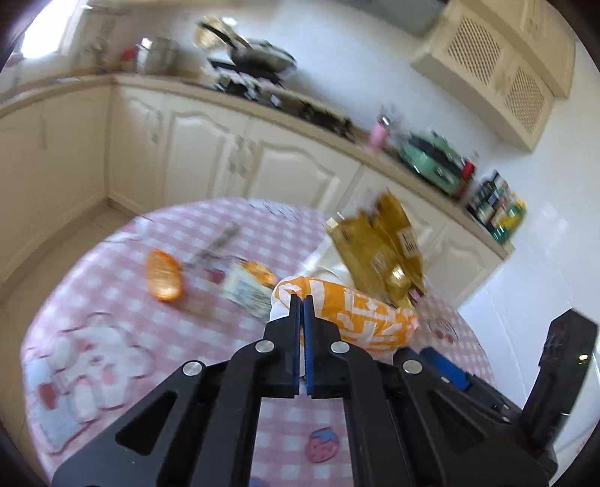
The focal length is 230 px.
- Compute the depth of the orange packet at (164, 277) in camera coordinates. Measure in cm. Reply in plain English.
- Its depth is about 16.2 centimeters.
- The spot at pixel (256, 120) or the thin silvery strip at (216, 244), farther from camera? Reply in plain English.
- The more distant is the spot at pixel (256, 120).
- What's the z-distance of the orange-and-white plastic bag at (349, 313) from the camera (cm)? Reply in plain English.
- About 14.1 centimeters.
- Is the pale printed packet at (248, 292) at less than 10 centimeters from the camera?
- no
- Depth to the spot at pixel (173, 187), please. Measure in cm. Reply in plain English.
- It's 88.8 centimeters away.
